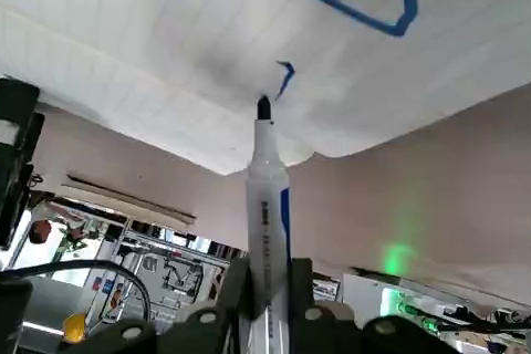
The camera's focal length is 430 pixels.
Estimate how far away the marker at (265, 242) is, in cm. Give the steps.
Actual size ≈ 1.3 cm
Opposite edges: (248, 243), (288, 242)
Size in pixels = √((288 - 248)² + (243 - 242)²) = 40 px
Distance = focal length · actual size / size in pixels = 430 · 1.3 / 40 = 14.0 cm
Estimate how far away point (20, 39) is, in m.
0.168
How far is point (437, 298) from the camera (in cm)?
74.2
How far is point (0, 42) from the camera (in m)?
0.179
